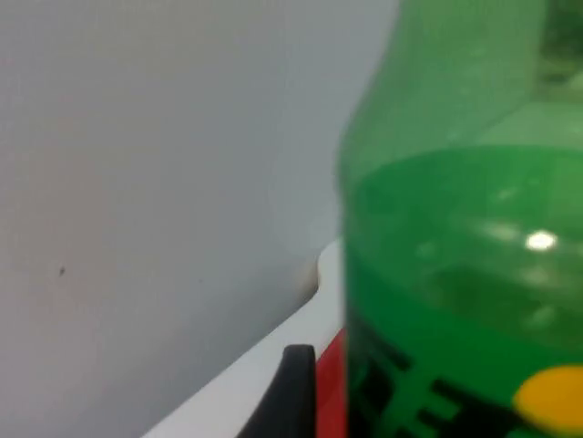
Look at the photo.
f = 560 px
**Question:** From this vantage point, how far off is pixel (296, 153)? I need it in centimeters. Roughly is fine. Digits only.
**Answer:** 32

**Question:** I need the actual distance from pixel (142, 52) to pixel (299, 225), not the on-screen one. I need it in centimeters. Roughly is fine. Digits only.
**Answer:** 15

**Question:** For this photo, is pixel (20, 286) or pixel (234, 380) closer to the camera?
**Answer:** pixel (20, 286)

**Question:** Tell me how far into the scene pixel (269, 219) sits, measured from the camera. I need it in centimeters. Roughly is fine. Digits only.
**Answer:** 32

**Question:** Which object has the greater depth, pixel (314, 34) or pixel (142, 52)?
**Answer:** pixel (314, 34)

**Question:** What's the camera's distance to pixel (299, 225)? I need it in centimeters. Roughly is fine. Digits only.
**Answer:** 35

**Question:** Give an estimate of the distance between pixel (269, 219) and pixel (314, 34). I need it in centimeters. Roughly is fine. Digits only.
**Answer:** 11

